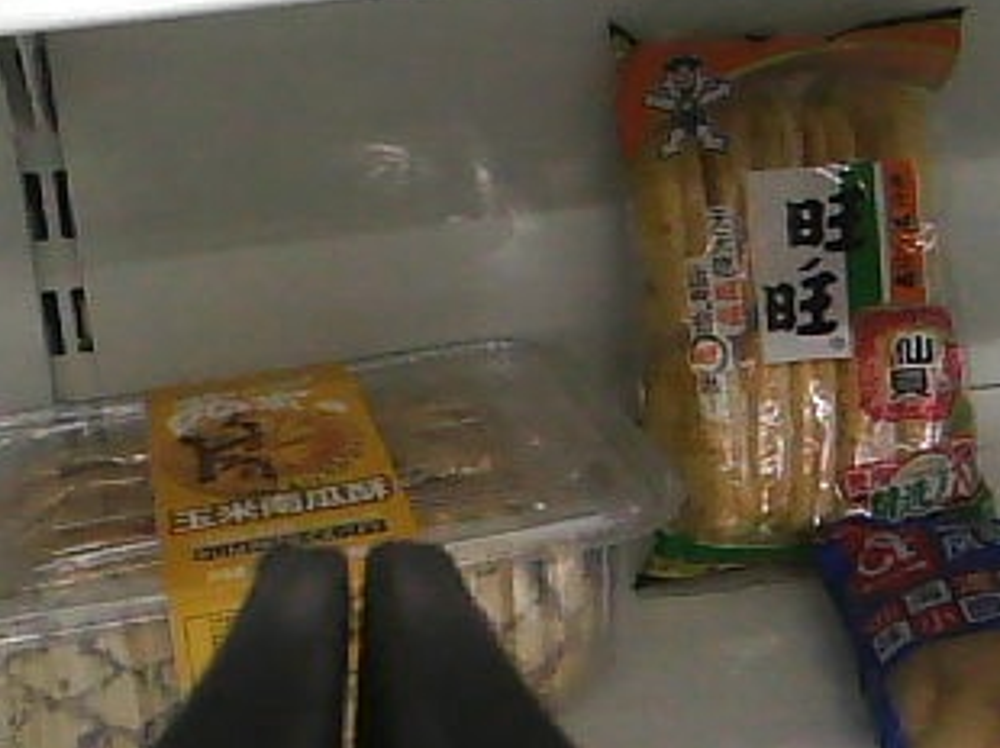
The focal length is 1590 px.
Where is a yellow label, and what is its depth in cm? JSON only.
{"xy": [269, 459], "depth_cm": 49.7}
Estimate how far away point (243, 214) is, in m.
0.631
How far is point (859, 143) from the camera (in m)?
0.585
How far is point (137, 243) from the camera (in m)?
0.631
